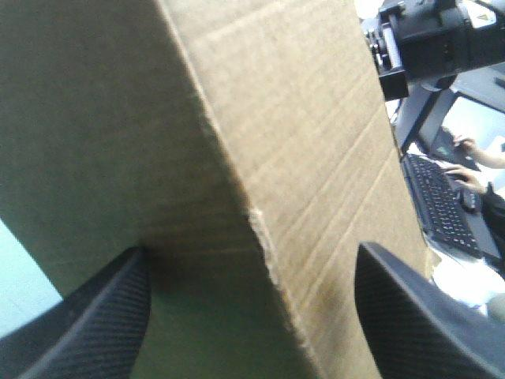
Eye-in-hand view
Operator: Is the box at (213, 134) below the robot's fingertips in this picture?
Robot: No.
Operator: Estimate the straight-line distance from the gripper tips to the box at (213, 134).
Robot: It measures 52 millimetres.
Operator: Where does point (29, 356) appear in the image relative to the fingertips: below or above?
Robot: In the image, point (29, 356) is below the fingertips.
